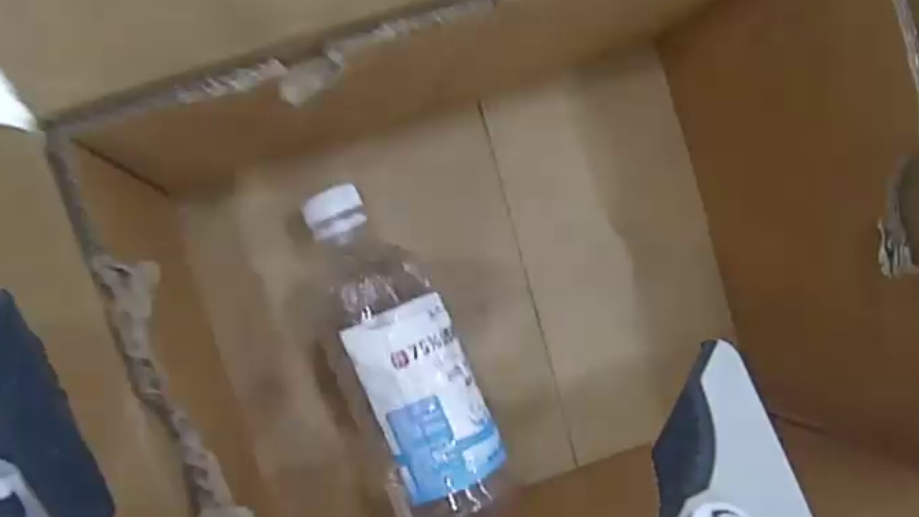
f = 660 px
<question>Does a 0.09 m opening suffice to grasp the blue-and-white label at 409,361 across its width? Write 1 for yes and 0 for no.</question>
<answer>1</answer>
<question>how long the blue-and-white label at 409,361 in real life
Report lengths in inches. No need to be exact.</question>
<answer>4 in, roughly.</answer>
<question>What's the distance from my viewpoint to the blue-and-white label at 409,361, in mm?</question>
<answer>307 mm, roughly.</answer>
